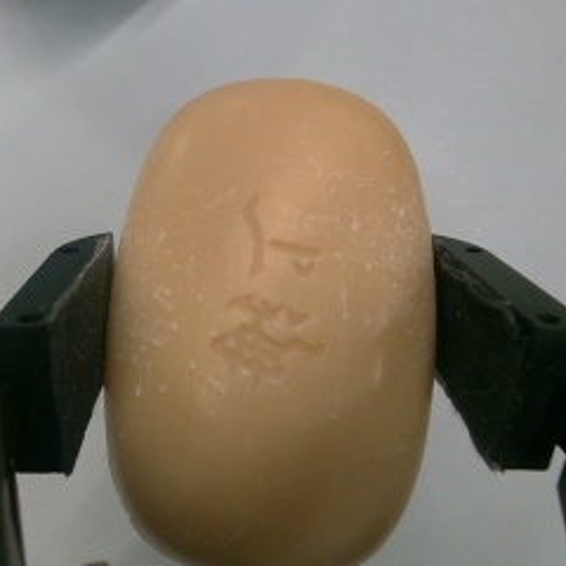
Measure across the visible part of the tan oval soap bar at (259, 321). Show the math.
Real span ~ 5.4 cm
Endpoints: (113, 319), (433, 325)
Span in the image = sqrt((433 - 113)**2 + (325 - 319)**2) = 320 px
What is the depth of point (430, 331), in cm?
8.8
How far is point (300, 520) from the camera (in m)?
0.074
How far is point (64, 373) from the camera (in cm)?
7.6
